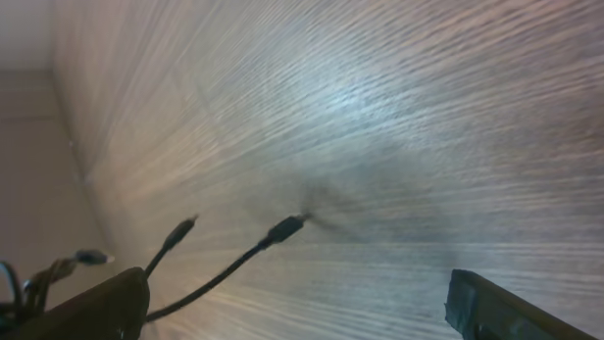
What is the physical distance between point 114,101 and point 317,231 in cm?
38.7

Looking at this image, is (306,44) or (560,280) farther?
(306,44)

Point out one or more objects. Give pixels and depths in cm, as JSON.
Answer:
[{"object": "clearest", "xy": [285, 228], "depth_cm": 23.5}]

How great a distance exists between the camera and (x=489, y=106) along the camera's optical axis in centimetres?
12.6

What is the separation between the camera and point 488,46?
0.396 ft

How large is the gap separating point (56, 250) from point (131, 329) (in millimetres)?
791

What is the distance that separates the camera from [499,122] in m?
0.125

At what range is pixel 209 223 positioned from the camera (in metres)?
0.332

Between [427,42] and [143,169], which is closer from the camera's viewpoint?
[427,42]

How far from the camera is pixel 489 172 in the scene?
13.2cm

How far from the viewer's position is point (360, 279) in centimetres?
19.9

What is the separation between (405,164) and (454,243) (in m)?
0.044

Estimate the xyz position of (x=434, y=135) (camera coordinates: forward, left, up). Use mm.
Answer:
(144, -60, 16)

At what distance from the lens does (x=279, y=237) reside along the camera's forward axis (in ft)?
0.802

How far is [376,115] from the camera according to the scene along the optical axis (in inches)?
6.39

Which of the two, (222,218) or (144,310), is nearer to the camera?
(144,310)

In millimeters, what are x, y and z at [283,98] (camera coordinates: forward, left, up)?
(207, 12, 46)

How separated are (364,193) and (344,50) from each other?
78 millimetres
